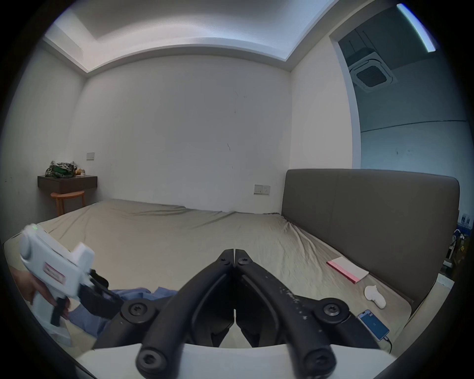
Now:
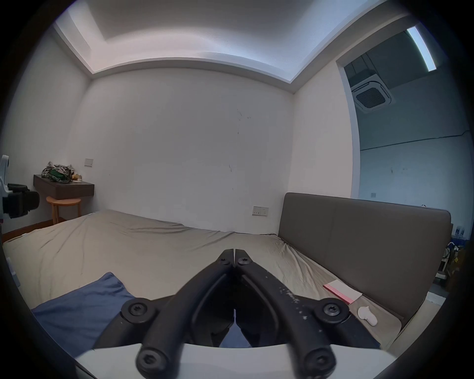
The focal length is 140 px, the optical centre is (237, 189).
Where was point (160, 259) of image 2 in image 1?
[158, 237]
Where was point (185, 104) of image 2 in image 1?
[180, 89]
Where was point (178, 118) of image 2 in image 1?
[174, 103]
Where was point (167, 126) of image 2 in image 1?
[164, 112]
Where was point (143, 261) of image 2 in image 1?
[141, 239]
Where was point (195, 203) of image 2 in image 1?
[195, 185]
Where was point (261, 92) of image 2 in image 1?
[257, 71]
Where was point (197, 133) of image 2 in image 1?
[193, 116]
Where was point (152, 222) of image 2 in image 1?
[155, 206]
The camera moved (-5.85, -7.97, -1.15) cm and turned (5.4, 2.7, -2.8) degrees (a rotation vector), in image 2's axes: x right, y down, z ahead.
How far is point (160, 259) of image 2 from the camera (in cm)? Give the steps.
Same point in image 1: (158, 237)
Lens distortion: too large to triangulate
Estimated depth ~ 64.6 cm
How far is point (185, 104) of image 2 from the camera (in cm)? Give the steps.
Same point in image 1: (180, 89)
Lens distortion: too large to triangulate
Estimated depth ~ 127.4 cm
